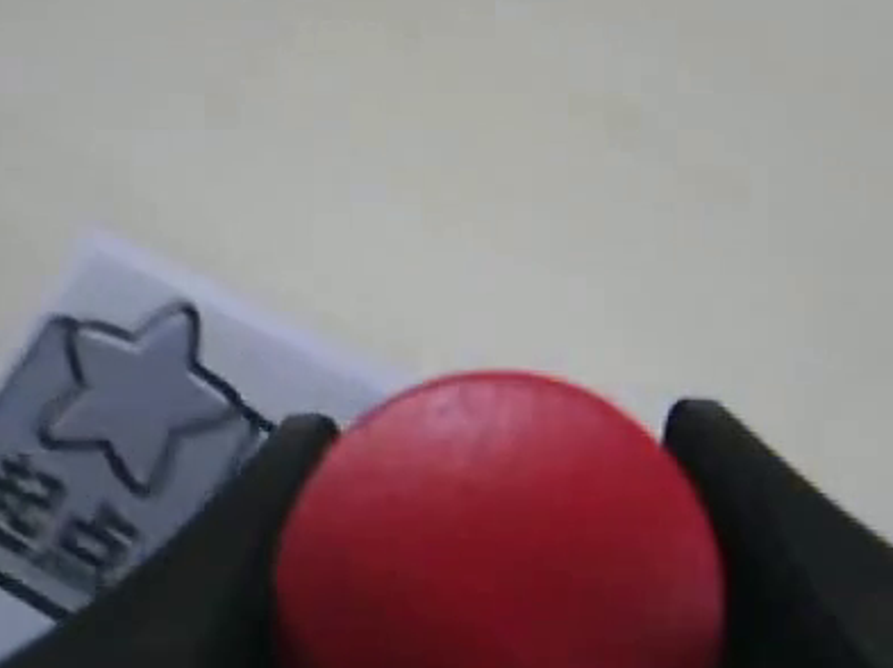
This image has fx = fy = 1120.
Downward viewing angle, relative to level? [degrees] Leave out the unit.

70

